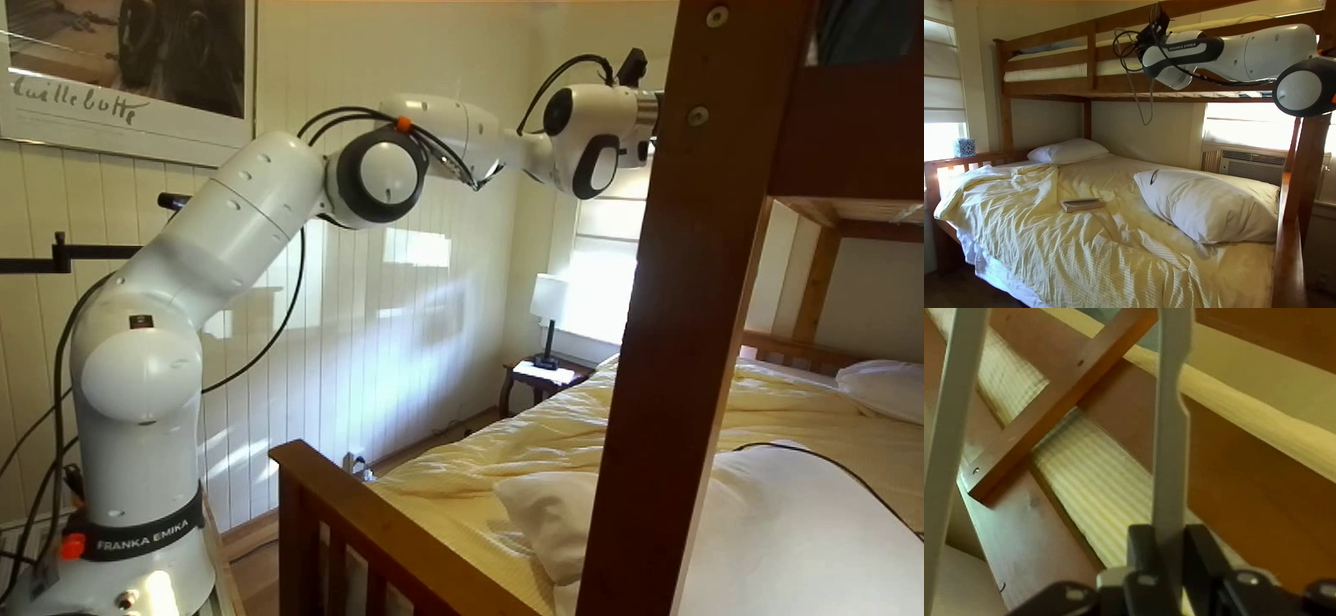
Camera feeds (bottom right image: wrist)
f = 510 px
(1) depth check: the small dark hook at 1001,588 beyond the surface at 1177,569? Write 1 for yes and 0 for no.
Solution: 1
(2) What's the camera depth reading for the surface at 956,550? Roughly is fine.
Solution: approx. 64 in
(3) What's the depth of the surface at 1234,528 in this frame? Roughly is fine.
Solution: approx. 14 in
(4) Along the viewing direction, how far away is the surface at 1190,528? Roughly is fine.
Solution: approx. 6 in
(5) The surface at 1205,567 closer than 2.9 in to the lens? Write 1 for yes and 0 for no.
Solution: 0
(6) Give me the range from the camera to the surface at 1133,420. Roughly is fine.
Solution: approx. 20 in
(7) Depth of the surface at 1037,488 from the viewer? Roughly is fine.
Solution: approx. 21 in
